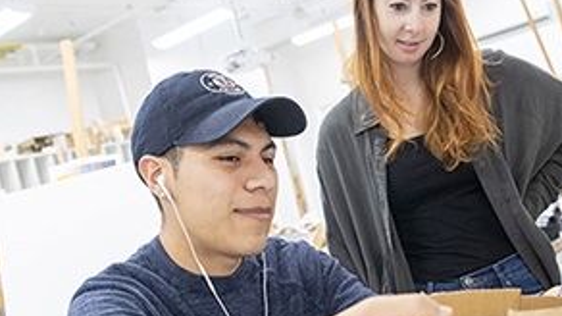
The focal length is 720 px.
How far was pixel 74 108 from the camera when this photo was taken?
2.43m

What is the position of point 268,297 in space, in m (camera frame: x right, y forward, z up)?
(-0.02, 1.12, -0.22)

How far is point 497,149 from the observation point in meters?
1.44

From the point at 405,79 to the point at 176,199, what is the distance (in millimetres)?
658

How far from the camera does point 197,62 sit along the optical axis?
10400 mm

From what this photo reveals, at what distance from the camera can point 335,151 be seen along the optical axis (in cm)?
157

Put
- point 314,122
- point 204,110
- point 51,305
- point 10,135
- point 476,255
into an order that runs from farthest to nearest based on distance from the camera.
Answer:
1. point 314,122
2. point 10,135
3. point 51,305
4. point 476,255
5. point 204,110

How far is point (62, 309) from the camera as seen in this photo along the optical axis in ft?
6.65

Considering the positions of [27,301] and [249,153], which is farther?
[27,301]

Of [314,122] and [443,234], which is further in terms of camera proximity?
[314,122]

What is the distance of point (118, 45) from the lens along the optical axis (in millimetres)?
9901

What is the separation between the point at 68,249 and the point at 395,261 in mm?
1003

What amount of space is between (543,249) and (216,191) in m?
0.74

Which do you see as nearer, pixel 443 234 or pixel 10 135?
pixel 443 234

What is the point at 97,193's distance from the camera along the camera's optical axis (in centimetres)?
206

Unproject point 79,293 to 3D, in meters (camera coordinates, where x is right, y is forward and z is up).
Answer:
(-0.25, 0.96, -0.17)

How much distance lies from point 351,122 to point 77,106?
3.93ft

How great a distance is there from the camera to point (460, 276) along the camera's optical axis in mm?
1426

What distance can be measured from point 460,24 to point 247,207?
725 mm

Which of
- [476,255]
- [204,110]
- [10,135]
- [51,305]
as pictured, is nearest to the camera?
[204,110]

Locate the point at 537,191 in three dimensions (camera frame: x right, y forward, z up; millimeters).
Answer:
(581, 1573, -75)

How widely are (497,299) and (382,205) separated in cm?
90

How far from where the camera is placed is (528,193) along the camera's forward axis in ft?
5.14
